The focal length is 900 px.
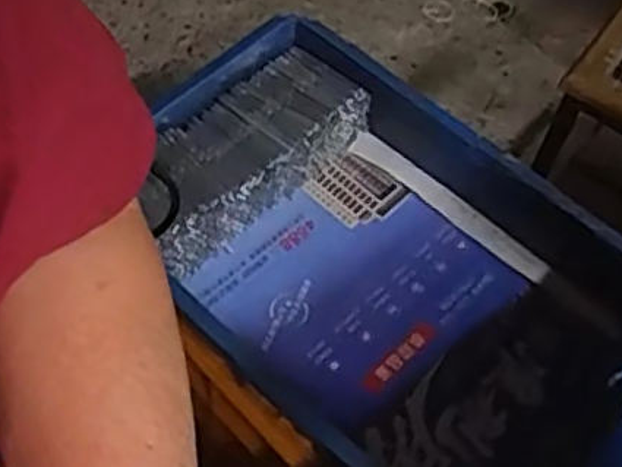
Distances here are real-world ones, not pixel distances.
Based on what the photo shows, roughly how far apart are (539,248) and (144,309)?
1.662 feet

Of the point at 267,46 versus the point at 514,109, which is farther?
the point at 514,109

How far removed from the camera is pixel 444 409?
27.81 inches

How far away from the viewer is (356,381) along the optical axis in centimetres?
70.7

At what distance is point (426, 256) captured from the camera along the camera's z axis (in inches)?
30.16

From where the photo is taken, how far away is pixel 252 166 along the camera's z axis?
2.424 feet

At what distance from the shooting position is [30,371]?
0.30m

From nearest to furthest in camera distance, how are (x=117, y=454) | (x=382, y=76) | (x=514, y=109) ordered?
(x=117, y=454) < (x=382, y=76) < (x=514, y=109)

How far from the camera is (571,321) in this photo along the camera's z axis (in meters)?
0.73

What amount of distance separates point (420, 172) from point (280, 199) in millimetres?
130

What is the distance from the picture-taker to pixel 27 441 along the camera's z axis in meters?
0.30

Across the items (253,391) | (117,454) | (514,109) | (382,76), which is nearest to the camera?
(117,454)

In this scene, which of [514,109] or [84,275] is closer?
[84,275]

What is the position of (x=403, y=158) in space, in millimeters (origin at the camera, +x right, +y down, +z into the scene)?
(83, -68, 809)

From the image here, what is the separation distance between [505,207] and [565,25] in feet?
1.76

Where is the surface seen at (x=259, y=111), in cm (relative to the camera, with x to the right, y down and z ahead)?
(-4.4, -10.5, 77.1)

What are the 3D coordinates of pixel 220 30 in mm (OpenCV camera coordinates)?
(-121, -272, 1187)

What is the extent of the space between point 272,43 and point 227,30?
1.329 feet

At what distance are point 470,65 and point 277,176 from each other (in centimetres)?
55.7

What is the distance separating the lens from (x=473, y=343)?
734 mm

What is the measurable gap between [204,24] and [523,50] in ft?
1.43

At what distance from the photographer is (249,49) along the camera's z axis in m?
0.79

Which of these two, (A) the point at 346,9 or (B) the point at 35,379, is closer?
(B) the point at 35,379
